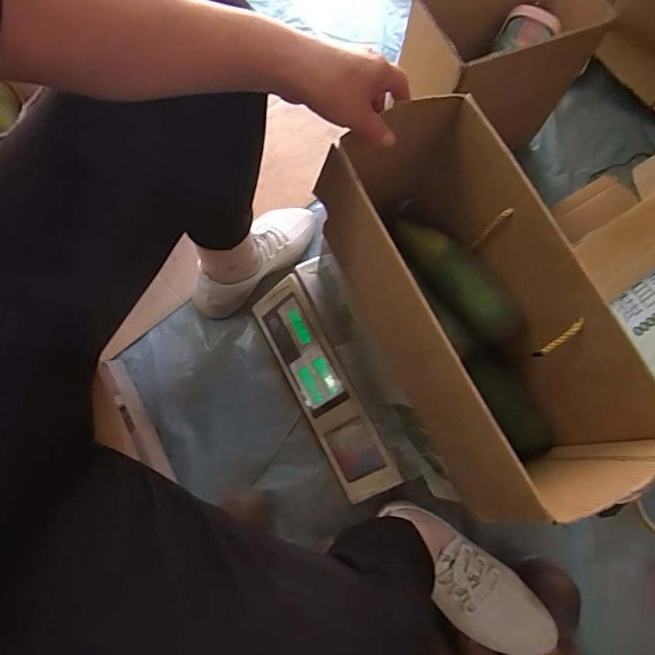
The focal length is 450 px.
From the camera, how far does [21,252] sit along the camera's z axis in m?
0.41

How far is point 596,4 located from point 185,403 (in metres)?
0.86

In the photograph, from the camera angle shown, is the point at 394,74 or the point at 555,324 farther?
the point at 555,324

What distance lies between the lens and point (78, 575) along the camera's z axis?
29.8 centimetres

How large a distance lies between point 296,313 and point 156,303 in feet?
0.81

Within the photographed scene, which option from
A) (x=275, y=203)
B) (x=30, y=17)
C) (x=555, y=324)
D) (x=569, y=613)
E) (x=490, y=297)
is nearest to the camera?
(x=30, y=17)

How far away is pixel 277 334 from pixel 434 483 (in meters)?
0.31

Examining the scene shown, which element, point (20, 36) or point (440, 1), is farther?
point (440, 1)

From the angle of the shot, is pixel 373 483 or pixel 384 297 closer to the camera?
pixel 384 297

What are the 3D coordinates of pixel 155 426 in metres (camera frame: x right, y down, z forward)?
(-0.252, 0.145, 0.659)

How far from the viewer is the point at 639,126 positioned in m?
0.92

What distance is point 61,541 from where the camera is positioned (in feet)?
1.00

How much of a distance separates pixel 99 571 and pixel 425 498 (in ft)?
1.53

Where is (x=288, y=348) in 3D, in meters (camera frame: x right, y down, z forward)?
(-0.060, 0.033, 0.692)

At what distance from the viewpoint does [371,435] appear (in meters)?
0.62

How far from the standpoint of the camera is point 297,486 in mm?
657

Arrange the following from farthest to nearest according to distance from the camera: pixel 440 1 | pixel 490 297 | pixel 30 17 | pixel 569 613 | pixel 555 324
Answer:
1. pixel 440 1
2. pixel 569 613
3. pixel 490 297
4. pixel 555 324
5. pixel 30 17

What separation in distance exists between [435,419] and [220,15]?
1.119 feet

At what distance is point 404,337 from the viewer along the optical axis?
0.40 m

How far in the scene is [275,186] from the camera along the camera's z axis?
2.672 ft

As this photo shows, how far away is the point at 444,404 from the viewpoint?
0.37m

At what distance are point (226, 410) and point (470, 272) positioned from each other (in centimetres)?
41.2

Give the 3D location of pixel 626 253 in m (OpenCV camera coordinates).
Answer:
(0.443, -0.110, 0.668)
